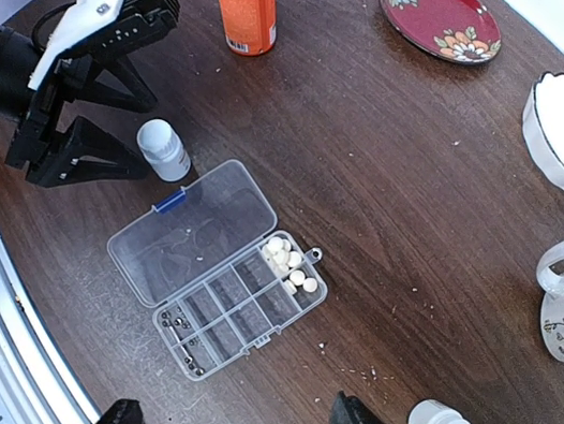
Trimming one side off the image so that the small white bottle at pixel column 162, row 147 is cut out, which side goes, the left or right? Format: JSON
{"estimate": "left"}
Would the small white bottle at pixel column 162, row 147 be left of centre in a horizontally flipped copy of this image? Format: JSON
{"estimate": "no"}
